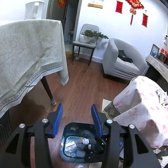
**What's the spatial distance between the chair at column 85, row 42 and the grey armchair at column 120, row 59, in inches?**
26.4

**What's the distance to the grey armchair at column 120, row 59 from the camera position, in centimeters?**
118.8

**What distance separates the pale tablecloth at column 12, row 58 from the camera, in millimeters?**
155

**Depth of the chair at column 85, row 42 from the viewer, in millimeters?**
1289

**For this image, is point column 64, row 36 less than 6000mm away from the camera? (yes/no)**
yes

